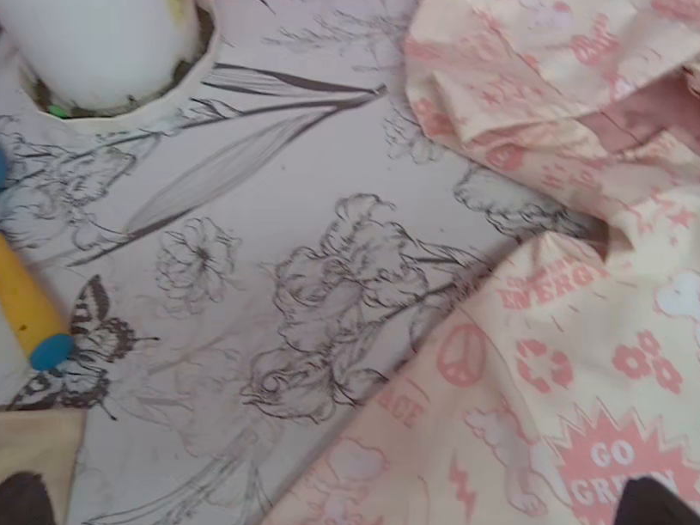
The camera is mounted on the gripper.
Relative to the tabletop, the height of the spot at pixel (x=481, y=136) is 1 in.
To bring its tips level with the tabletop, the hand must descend 8 in.
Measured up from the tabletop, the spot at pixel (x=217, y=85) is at 0 in.
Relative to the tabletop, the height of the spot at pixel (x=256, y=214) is 0 in.
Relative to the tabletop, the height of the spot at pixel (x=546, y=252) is 1 in.
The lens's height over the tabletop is 13 in.
